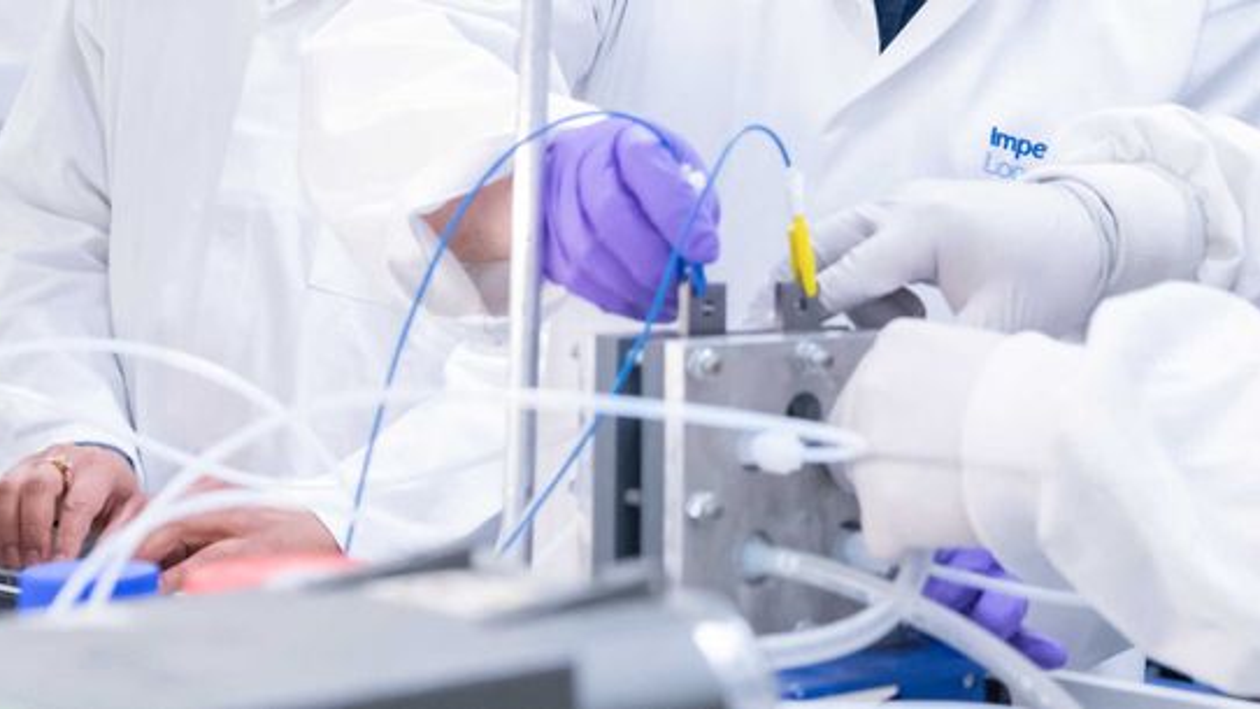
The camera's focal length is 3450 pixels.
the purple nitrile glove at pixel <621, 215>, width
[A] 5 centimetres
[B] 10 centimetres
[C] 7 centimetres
[B]

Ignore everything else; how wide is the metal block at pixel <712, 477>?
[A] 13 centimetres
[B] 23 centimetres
[A]

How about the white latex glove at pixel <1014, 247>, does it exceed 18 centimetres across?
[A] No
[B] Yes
[A]

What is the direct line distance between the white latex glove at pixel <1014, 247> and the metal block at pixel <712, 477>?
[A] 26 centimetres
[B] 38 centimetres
[B]

